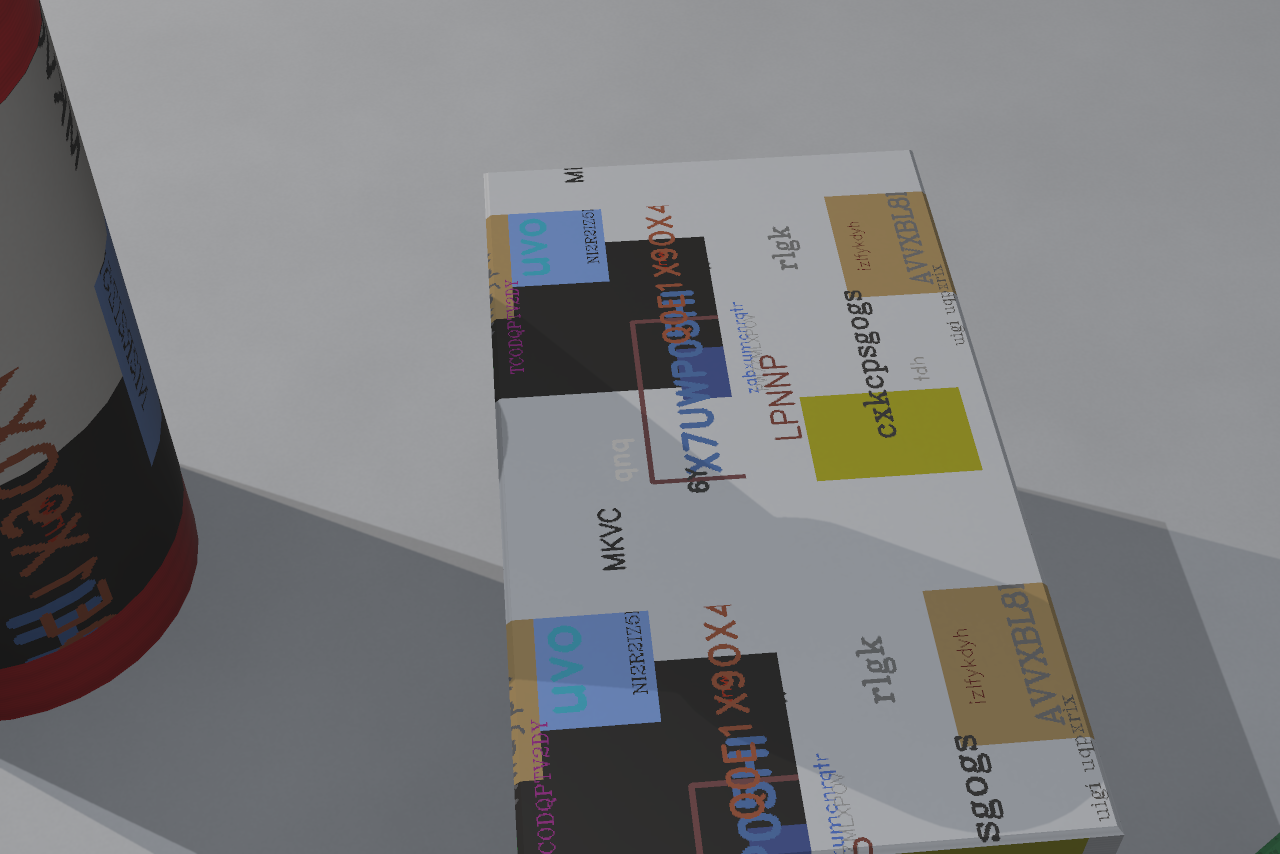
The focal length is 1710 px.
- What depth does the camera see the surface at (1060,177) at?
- 39.5 centimeters
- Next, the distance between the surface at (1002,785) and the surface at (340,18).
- 29.8 centimeters
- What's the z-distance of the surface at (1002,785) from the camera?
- 20.3 centimeters
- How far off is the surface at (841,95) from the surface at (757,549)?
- 21.5 centimeters
